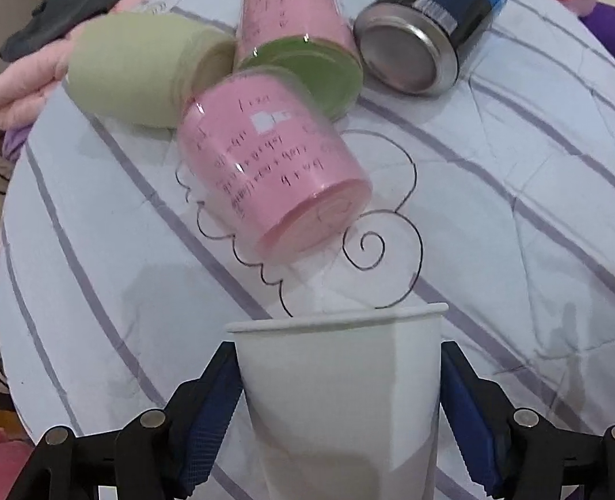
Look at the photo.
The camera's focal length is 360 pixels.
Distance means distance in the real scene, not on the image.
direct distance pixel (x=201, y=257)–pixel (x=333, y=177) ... 8.8 cm.
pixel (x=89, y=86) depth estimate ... 17.9 cm.
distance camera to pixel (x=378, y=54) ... 17.2 cm.
